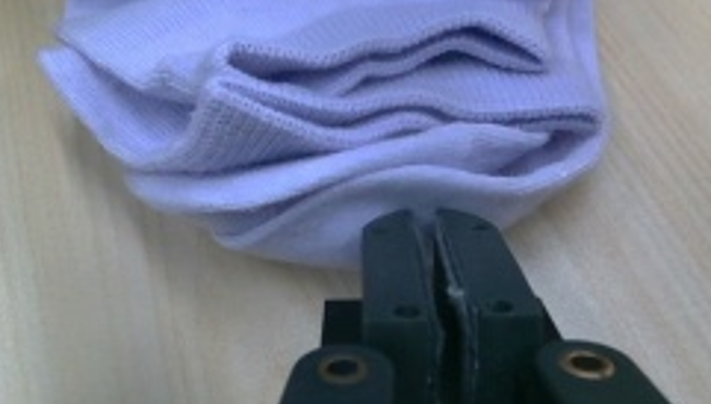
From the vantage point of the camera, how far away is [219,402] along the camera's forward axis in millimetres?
107

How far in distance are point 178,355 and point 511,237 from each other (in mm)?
64

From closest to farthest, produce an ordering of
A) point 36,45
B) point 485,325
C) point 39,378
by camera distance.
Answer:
point 485,325, point 39,378, point 36,45

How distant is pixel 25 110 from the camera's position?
13.7cm

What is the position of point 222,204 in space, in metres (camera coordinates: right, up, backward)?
(-0.019, 0.000, -0.092)

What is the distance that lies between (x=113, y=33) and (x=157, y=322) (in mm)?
50

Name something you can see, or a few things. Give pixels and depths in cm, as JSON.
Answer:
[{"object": "folded sock", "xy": [364, 19], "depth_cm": 9.7}]

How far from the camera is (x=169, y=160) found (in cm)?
9.5

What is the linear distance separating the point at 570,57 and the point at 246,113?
0.053 metres

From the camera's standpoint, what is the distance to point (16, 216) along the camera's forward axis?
12.6 centimetres

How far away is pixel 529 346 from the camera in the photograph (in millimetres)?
66

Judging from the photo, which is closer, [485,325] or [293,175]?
[485,325]

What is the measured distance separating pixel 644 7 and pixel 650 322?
0.073 m

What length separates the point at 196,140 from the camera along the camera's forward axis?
0.090 meters

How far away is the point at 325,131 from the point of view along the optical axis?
3.53 inches

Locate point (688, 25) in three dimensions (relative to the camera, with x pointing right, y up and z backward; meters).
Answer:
(0.072, 0.038, -0.139)

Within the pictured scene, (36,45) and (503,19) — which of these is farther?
(36,45)

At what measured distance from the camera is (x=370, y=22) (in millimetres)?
97
